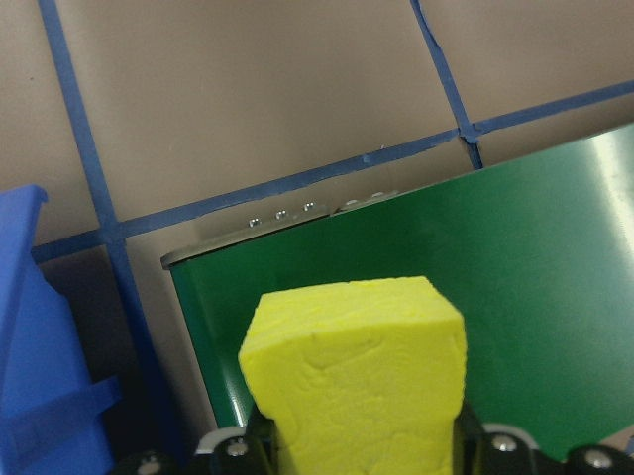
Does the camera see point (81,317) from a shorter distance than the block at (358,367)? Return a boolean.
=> false
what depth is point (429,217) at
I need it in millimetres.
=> about 233mm
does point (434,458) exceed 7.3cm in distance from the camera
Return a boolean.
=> true
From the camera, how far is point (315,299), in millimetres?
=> about 147mm
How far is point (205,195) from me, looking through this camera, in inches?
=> about 11.2in
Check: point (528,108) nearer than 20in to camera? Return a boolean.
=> true
